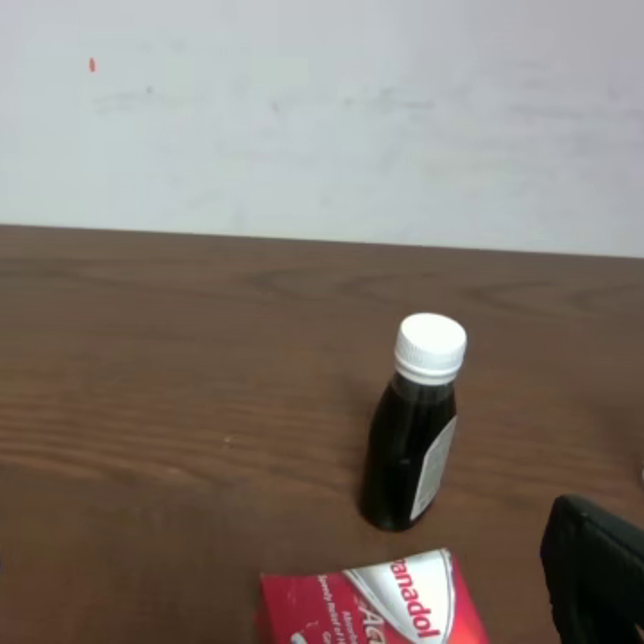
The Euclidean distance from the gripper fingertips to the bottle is 19 centimeters.
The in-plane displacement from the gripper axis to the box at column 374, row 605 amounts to 5 centimeters to the right and 13 centimeters down.
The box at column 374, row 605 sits 16 centimeters from the gripper's fingertips.
